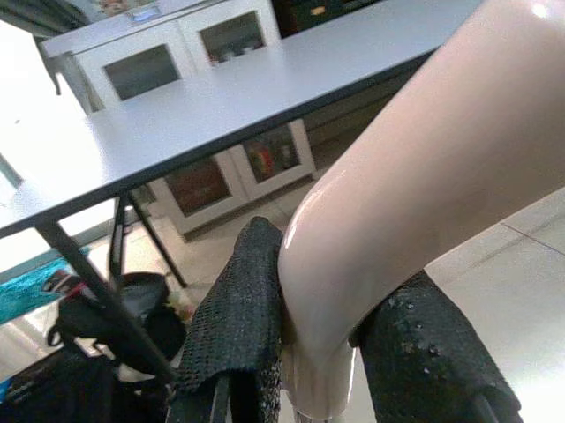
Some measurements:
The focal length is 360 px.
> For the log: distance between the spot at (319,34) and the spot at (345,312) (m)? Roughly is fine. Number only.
0.95
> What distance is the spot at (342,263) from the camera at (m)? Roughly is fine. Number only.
0.06
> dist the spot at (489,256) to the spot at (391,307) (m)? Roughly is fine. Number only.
1.10
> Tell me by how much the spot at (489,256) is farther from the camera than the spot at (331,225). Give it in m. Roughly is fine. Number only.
0.94
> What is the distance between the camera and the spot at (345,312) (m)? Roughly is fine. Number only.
0.07
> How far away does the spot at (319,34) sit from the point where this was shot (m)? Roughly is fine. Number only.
0.90
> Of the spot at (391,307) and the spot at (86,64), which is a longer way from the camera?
spot at (86,64)
